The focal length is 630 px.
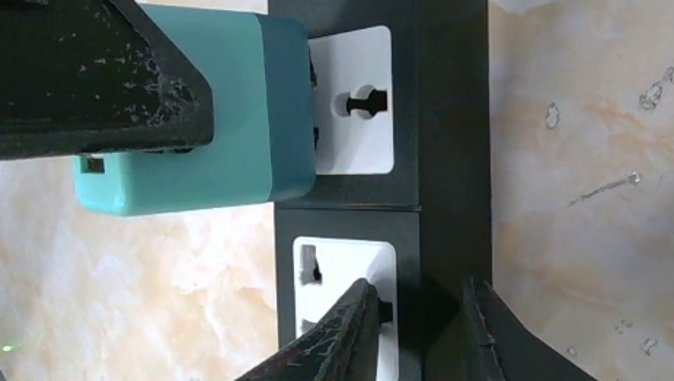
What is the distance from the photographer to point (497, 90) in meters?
0.158

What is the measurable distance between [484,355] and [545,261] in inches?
2.46

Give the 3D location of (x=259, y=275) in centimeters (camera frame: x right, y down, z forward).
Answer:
(-2.6, 2.9, 22.3)

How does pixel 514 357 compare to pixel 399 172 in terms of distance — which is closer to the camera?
pixel 514 357

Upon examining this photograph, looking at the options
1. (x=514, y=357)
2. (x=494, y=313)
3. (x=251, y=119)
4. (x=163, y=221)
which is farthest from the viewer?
(x=163, y=221)

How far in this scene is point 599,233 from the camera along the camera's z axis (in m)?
0.140

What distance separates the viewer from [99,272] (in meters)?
0.297

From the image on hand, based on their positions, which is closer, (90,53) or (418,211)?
(90,53)

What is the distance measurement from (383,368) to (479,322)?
0.043 m

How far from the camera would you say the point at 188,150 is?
131 mm

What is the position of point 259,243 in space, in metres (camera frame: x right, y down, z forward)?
(-0.025, 0.018, 0.223)

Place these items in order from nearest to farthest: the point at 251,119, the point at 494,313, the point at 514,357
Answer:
the point at 514,357, the point at 494,313, the point at 251,119

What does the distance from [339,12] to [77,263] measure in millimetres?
212

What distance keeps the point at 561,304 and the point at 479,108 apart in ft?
0.171

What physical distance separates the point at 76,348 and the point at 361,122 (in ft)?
0.747

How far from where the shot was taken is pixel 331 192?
155 mm

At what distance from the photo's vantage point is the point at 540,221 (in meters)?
0.151

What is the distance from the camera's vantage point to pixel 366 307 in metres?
0.126

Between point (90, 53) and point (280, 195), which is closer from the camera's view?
point (90, 53)

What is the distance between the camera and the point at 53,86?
10.5 centimetres

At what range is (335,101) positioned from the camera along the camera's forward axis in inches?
6.06

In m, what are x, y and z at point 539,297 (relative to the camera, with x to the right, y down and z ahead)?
(0.051, 0.027, 0.151)

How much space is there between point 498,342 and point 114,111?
7.5cm
